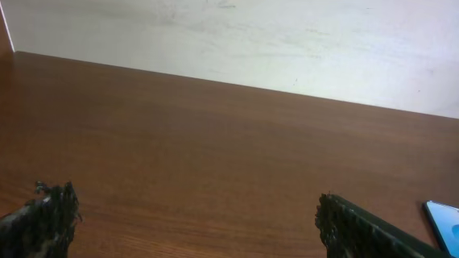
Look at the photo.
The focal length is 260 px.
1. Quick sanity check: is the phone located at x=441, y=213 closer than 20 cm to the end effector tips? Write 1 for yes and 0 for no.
0
